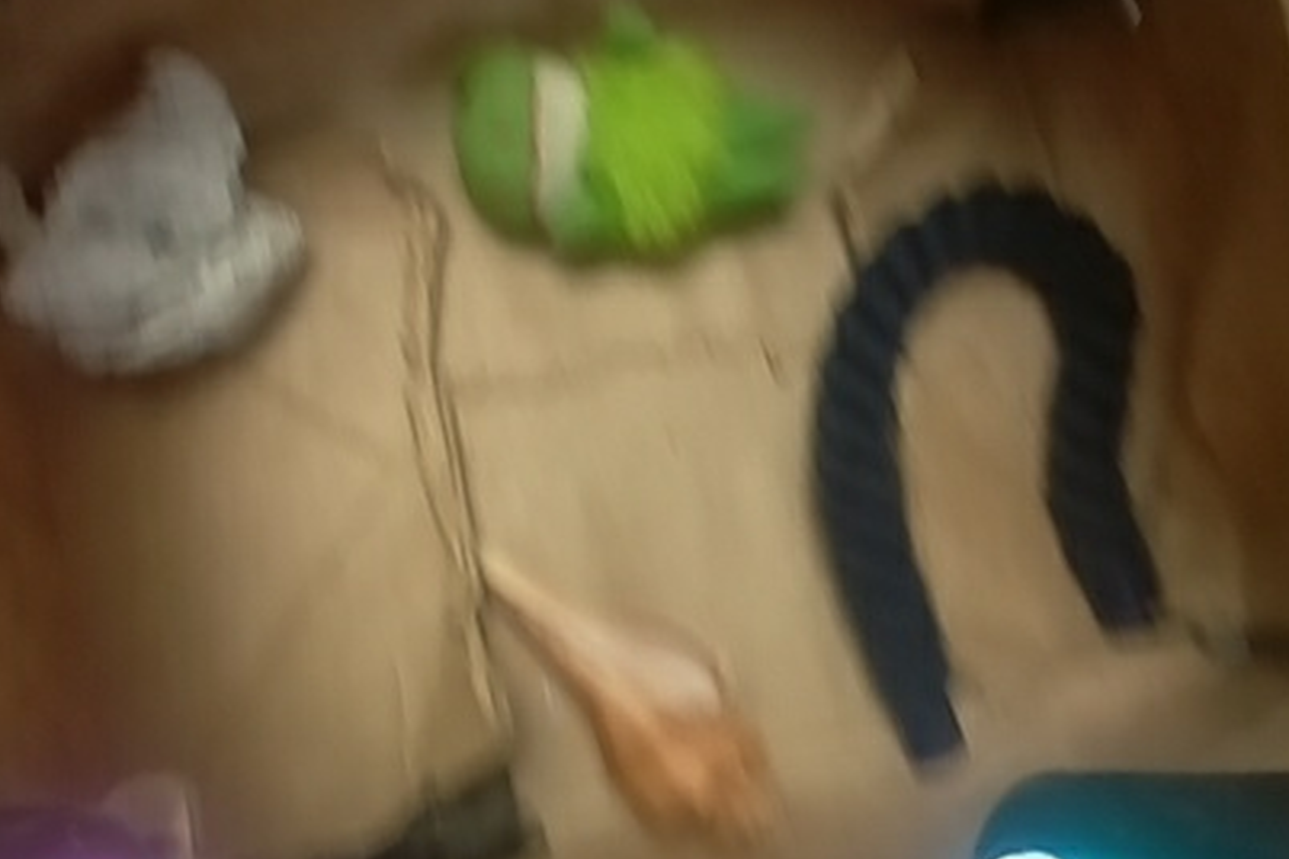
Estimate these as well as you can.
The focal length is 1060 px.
**In the real world, how wide is the plush toy near 623,149 (mm)? Leave out the unit.**
54

**What's the z-distance of the plush toy near 623,149 from the camera (mm)? Leave out the unit.**
230

**How much length does the plush toy near 623,149 have (mm)? Leave out the unit.**
79

